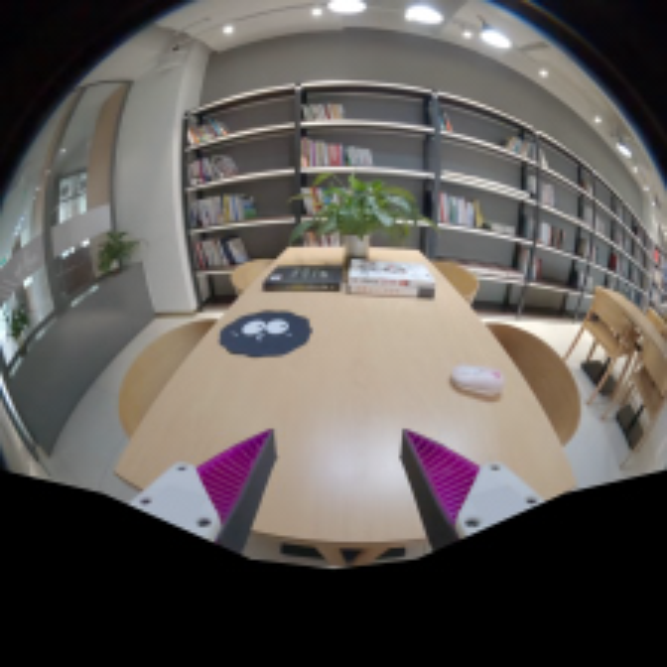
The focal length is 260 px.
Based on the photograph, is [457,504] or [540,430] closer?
[457,504]

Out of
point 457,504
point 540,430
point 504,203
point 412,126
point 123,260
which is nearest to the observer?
point 457,504

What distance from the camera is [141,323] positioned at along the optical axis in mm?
2197

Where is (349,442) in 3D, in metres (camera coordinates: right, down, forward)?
(0.021, 0.149, 0.332)

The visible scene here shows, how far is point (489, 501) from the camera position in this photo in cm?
6.7

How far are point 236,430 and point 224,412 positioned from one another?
0.045m

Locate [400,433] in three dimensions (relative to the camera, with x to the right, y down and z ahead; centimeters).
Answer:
(9.4, 14.3, 34.3)

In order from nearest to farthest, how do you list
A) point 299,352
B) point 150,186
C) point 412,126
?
point 299,352 → point 412,126 → point 150,186

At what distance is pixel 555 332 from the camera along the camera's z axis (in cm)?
204.6

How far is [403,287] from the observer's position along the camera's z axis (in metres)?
0.748

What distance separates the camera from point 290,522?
0.230 meters

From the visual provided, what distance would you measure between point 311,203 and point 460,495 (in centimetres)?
232.6

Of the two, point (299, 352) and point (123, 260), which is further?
point (123, 260)

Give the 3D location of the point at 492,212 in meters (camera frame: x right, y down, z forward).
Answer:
(1.567, -1.182, 2.013)

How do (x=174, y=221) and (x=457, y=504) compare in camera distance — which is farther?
(x=174, y=221)

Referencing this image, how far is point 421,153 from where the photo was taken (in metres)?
1.835

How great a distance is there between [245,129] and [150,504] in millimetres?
2705

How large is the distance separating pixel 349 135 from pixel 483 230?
1460mm

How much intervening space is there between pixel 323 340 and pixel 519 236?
265.7 centimetres

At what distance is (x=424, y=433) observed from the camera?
1.117 ft

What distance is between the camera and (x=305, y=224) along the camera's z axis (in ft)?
2.915

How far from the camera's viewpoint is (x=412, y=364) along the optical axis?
47.9cm

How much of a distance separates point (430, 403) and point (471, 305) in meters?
2.468
